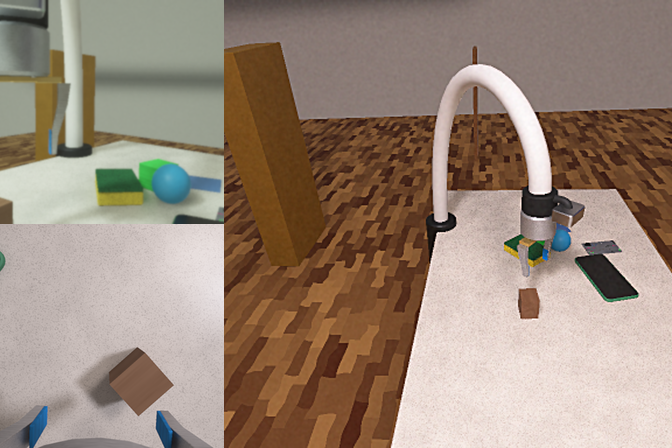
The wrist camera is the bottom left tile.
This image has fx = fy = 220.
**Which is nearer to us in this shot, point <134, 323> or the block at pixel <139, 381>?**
the block at pixel <139, 381>

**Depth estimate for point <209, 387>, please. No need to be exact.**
23cm

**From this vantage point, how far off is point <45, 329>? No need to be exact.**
22cm

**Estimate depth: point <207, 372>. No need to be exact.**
23cm

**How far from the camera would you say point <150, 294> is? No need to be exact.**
22cm

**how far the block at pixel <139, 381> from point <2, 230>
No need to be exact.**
20cm

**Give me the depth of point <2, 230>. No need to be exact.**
22cm

